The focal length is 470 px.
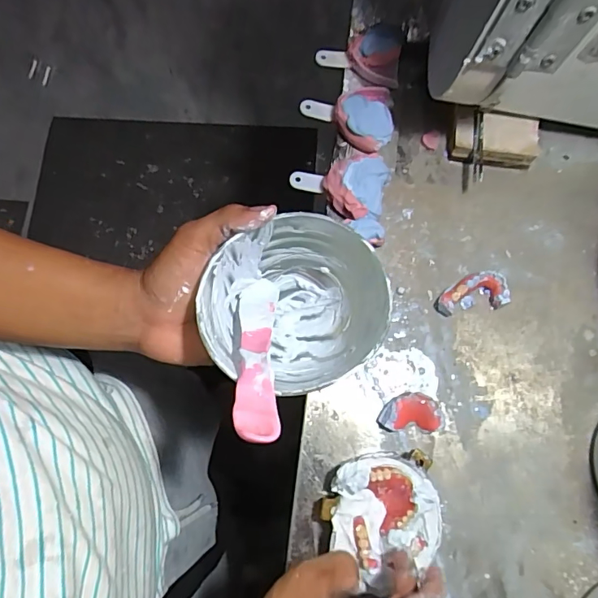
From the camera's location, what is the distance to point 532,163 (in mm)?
498

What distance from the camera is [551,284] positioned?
47.5cm

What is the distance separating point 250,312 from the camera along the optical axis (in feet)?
1.194

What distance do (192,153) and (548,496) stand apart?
132.3cm

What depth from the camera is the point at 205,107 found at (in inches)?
62.68

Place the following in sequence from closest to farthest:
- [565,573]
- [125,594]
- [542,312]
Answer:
[125,594] → [565,573] → [542,312]

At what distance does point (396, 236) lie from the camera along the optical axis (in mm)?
486

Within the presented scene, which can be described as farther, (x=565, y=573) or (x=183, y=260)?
(x=565, y=573)

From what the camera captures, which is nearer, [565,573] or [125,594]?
[125,594]

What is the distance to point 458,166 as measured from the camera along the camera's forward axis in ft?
1.644

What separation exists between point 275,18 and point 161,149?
1.774 feet

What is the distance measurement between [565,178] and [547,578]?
1.273 feet

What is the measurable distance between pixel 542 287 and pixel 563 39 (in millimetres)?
231

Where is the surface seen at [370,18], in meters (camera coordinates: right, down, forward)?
(0.089, -0.348, 0.581)

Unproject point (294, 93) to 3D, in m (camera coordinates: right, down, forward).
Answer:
(-0.014, -0.646, 1.471)

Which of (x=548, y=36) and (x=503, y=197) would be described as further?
(x=503, y=197)

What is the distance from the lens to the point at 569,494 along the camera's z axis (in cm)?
42.2

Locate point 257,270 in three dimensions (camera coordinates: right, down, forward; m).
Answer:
(-0.034, -0.023, 0.379)

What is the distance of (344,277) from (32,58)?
5.740ft

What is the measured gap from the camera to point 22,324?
12.88 inches

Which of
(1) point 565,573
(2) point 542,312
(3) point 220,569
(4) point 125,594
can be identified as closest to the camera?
(4) point 125,594

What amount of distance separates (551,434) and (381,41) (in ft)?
1.446

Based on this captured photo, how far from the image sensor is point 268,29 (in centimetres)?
149.6
